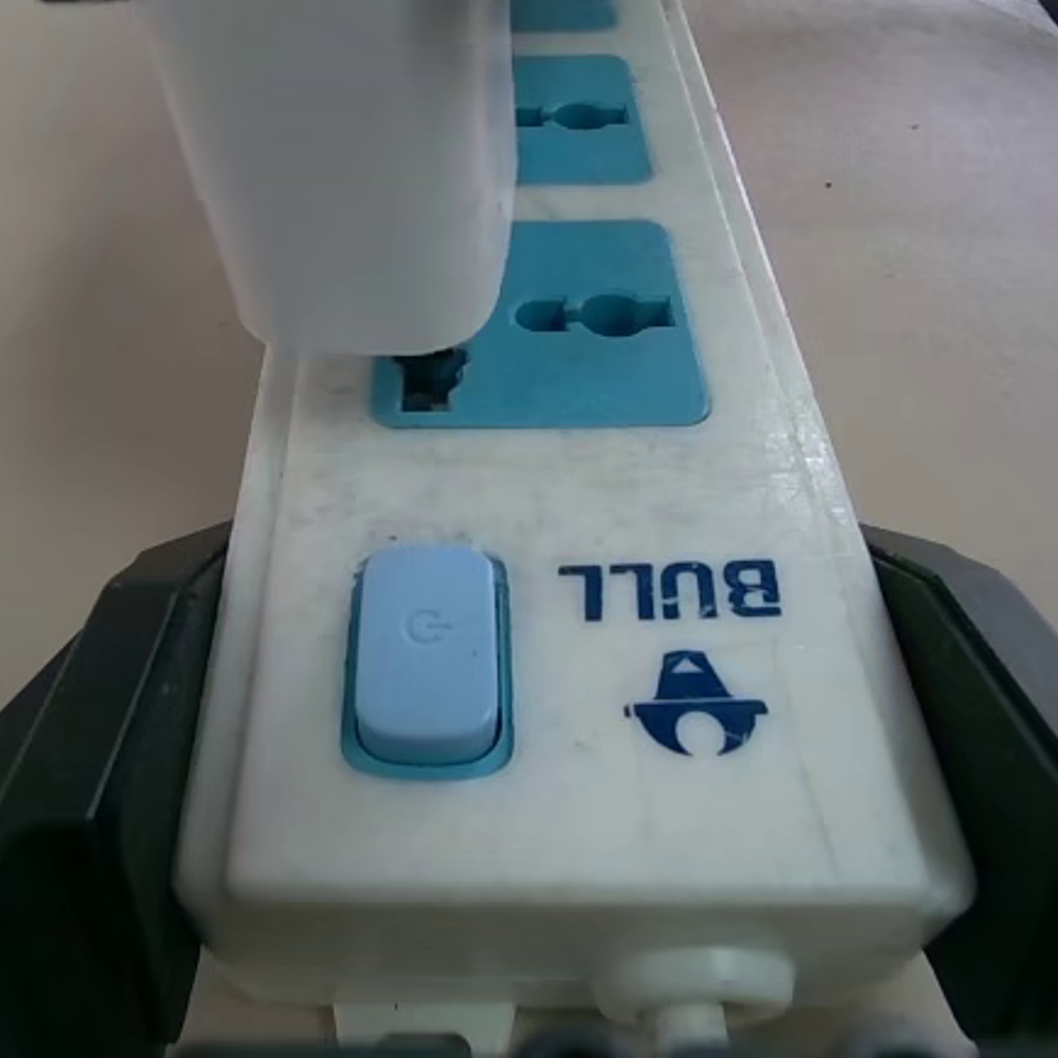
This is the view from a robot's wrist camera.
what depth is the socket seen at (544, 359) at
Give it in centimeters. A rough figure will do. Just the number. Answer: 10
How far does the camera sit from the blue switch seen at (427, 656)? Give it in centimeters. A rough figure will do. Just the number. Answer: 7
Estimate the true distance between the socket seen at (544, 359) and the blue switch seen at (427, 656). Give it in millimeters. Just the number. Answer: 37
